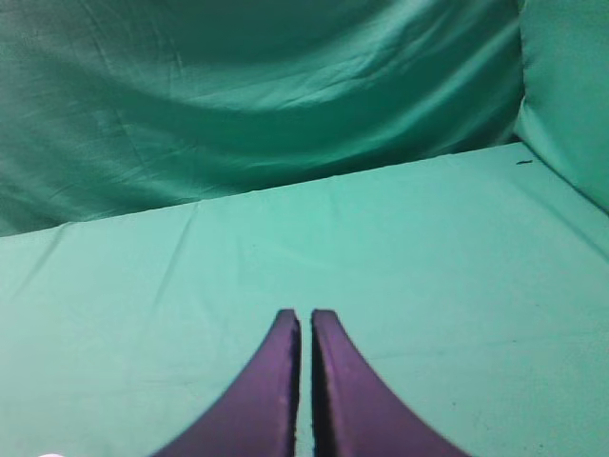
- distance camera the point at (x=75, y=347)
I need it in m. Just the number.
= 0.556
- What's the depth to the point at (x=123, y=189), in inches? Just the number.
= 30.5
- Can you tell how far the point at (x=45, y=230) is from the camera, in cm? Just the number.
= 83.2
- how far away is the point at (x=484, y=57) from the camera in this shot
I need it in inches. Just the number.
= 24.9
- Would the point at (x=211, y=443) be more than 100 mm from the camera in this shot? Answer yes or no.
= no
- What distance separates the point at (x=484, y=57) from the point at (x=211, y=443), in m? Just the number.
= 0.666
